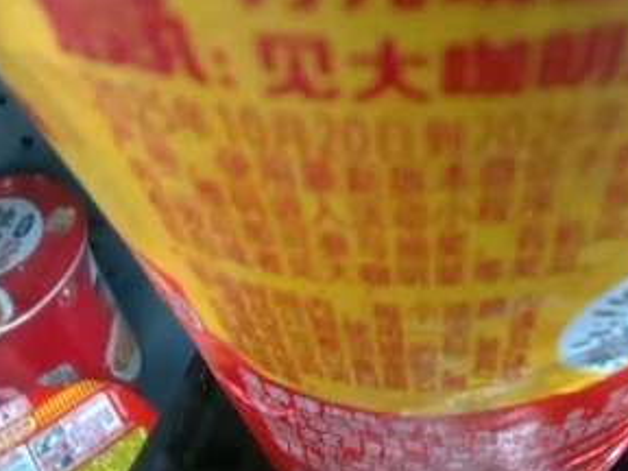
Check which of the point at [75, 393] and the point at [411, 171] is farther from the camera.
The point at [75, 393].
Quick one: depth of the point at [243, 345]? A rough figure will do.
Roughly 6 centimetres.
Determine whether the point at [570, 443] is located at a distance greater than 10 centimetres from the camera. (Y/N)
N.
What's the depth of the point at [219, 99] in this frame? A rough figure will do.
Roughly 4 centimetres.
Could you estimate how far the point at [500, 389] is from the camera? A rough figure will do.
Roughly 5 centimetres.
From this vantage point, how far off is the point at [620, 302]? A rough figure will do.
Roughly 4 centimetres.
Let me check the distance from the point at [219, 99] to the point at [411, 171]. A rough figure will do.
Roughly 1 centimetre.
